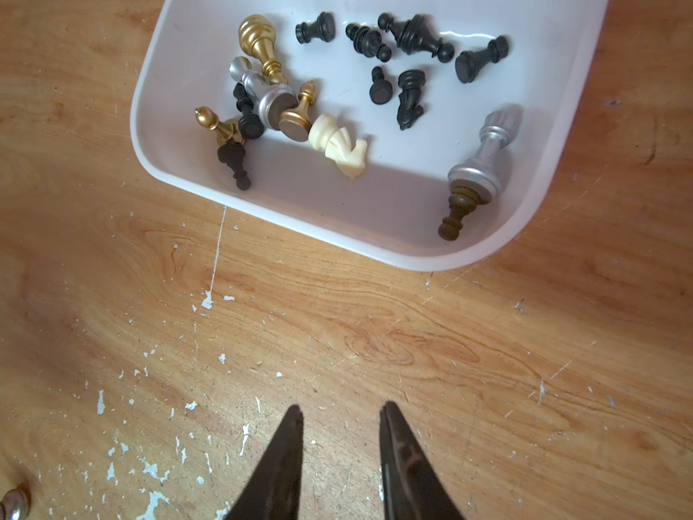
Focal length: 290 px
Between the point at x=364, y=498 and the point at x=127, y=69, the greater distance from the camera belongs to the point at x=127, y=69.
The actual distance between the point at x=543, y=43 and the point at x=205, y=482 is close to 348 mm.
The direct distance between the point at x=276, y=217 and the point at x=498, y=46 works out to 165 mm.
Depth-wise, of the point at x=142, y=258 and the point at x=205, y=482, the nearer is the point at x=205, y=482.
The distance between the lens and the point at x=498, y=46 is 175 mm.
